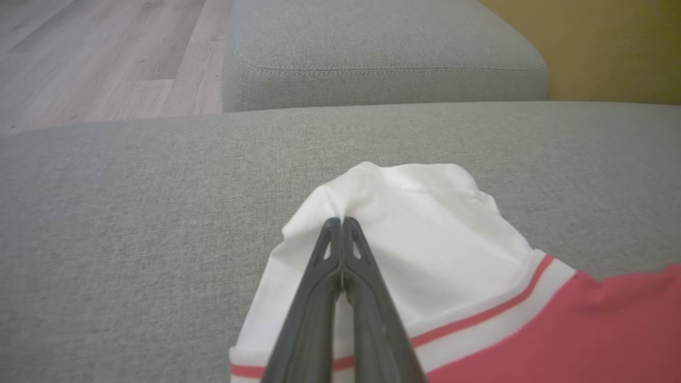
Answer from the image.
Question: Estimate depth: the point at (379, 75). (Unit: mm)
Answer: Approx. 365 mm

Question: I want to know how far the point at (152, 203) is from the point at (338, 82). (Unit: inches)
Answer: Approx. 11.3 in

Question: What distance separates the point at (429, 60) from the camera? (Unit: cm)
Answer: Approx. 37.8 cm

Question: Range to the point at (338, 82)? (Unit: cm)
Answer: Approx. 35.6 cm

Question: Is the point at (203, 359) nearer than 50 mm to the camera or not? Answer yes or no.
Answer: No

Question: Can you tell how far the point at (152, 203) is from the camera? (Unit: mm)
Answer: Approx. 151 mm

